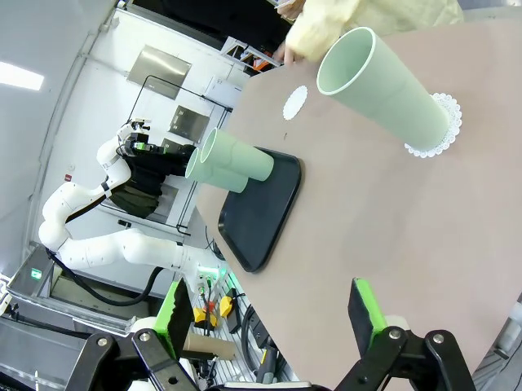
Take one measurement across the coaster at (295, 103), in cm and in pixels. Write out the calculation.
Real size: about 9.6 cm
Edges: (284, 118), (305, 86)
Size in pixels = sqrt((305 - 284)^2 + (118 - 86)^2) = 38 px
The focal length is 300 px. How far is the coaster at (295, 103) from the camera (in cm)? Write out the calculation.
Distance = focal length * real size / size in pixels = 300 * 9.6 / 38 = 75.8 cm
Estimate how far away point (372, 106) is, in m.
0.273
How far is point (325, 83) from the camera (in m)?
0.304
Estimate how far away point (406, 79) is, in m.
0.256
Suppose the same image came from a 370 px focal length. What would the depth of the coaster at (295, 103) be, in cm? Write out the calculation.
Distance = focal length * real size / size in pixels = 370 * 9.6 / 38 = 93.5 cm
